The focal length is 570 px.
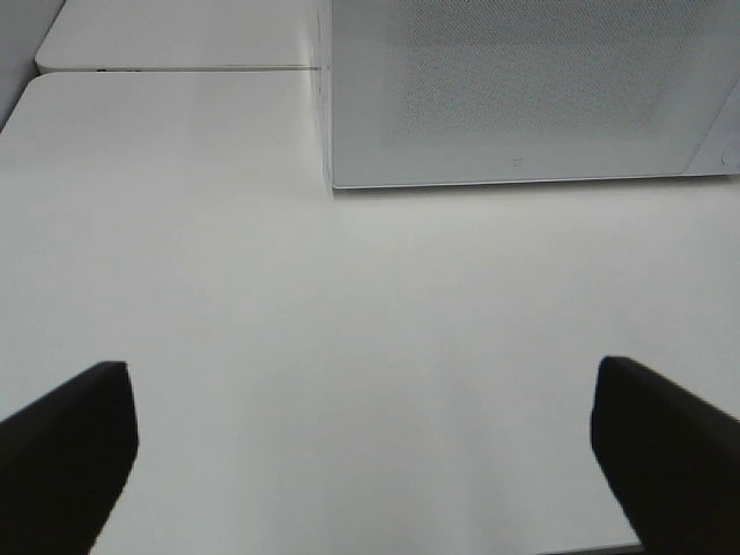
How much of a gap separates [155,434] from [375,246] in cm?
22.4

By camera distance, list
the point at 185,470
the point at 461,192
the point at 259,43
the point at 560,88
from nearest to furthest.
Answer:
the point at 185,470, the point at 560,88, the point at 461,192, the point at 259,43

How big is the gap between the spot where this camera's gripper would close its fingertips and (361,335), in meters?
0.313

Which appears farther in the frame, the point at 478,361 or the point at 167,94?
the point at 167,94

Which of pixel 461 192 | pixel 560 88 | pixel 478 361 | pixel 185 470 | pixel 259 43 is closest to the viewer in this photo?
pixel 185 470

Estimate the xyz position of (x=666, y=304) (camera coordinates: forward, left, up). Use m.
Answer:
(0.459, -0.238, -0.042)

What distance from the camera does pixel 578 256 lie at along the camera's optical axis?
1.617 ft

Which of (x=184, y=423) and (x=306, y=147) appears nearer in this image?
(x=184, y=423)

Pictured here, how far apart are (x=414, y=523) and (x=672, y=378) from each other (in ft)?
0.707

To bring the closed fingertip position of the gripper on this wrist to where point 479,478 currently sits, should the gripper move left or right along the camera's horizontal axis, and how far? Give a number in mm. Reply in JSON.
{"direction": "right", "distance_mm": 70}

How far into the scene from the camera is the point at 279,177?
0.555m

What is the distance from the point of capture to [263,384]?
0.403 metres

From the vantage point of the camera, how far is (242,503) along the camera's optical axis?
0.349 meters

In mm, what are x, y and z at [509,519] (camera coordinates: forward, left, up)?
(346, -85, -161)

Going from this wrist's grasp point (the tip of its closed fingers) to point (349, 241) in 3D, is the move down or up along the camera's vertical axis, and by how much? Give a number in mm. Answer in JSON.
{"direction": "up", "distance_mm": 42}

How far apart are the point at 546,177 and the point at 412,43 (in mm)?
200

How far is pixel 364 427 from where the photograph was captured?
38.3 centimetres

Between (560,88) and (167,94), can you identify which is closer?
(560,88)

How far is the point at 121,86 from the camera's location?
2.150ft

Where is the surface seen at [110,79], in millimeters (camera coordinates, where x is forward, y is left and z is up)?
(664, 297, 200)

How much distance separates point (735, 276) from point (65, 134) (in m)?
0.644

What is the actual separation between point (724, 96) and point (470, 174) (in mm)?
222

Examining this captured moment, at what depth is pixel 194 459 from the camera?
36.6 cm

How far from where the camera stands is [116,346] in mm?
421

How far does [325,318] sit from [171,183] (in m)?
0.219

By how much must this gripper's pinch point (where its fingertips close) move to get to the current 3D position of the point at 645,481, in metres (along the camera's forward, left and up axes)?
(-0.018, -0.050, -0.009)

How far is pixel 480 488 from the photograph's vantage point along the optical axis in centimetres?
35.8
